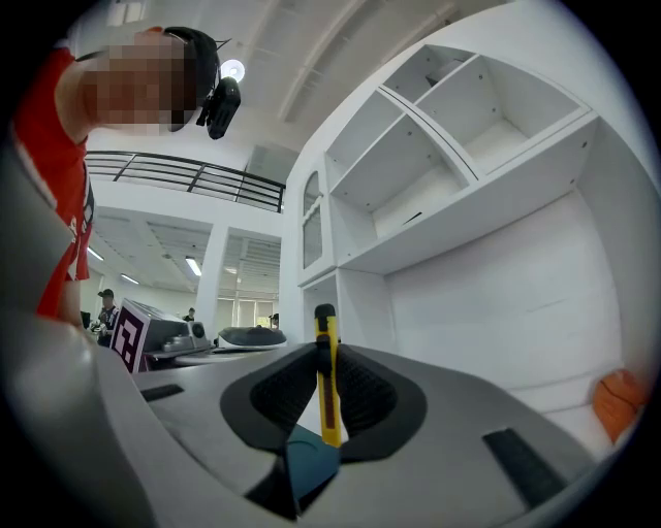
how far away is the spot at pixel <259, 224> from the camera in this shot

6.4 ft

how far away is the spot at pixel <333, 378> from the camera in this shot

0.3 ft

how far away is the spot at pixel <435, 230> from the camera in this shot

0.9 ft

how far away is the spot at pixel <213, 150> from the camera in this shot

7.3 ft

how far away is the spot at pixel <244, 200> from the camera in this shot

7.3 ft

